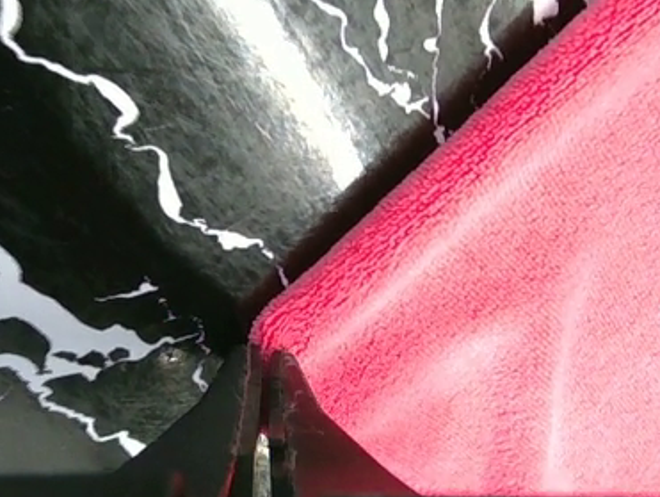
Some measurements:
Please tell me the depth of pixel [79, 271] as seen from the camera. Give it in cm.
12.9 centimeters

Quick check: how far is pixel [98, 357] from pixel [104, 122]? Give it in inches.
1.9 inches

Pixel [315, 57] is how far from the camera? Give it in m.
0.128 meters

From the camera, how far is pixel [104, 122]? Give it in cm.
11.8 centimeters

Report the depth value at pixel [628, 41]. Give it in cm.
14.4 centimeters

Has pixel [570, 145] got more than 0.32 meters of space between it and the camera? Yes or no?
No

